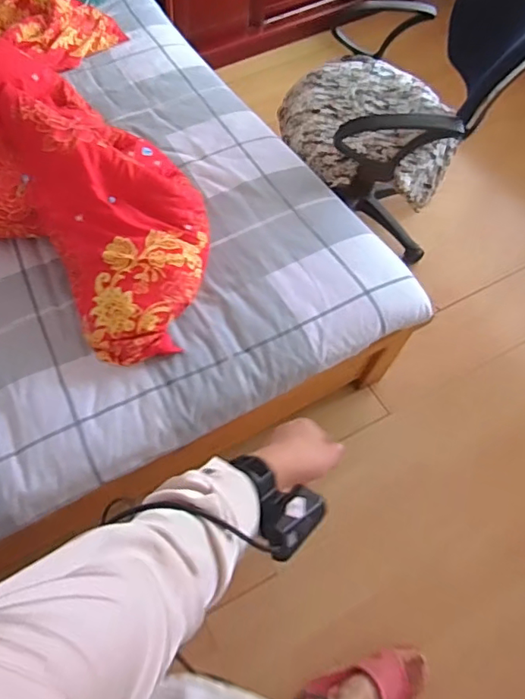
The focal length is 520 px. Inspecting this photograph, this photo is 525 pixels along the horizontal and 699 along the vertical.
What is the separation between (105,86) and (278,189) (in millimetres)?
682

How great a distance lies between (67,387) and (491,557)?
3.701 feet

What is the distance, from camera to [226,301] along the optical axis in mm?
1123

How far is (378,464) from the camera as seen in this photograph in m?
1.526

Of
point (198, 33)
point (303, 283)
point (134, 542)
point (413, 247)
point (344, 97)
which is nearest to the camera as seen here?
point (134, 542)

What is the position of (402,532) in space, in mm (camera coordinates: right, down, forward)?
(322, 424, 1492)

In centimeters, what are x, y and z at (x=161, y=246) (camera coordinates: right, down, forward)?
(-21.7, -22.6, 104.8)

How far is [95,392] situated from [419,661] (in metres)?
0.848

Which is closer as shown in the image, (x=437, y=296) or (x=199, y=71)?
(x=199, y=71)

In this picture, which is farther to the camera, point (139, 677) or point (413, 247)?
point (413, 247)

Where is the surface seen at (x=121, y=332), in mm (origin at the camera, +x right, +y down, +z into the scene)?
(-289, -43, 1022)

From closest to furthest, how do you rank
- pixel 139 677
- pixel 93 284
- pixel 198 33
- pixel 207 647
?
pixel 139 677
pixel 93 284
pixel 207 647
pixel 198 33

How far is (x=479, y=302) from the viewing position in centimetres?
174.1

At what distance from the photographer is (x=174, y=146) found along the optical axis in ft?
4.357

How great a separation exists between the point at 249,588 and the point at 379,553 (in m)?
0.333

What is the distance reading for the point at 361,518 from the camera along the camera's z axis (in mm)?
1480

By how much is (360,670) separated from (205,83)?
1.515 metres

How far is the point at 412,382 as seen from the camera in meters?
1.640

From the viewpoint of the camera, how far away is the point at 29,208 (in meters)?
1.056

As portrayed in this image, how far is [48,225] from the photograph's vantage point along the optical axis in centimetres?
105.9

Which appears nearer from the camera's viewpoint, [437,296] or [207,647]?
[207,647]

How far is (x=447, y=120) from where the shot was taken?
1.298 meters

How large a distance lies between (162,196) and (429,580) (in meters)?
1.127
